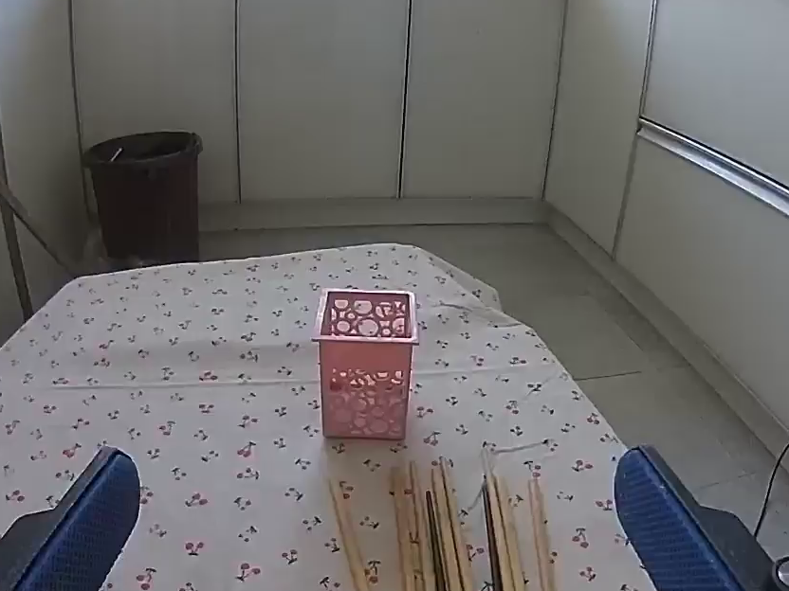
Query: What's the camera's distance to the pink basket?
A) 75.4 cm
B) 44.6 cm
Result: B)
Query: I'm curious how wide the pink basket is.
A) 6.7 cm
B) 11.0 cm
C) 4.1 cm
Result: A)
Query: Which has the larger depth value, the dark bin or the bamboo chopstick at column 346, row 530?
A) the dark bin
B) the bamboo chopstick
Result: A)
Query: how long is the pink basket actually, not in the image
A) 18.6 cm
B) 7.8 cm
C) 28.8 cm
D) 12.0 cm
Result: D)
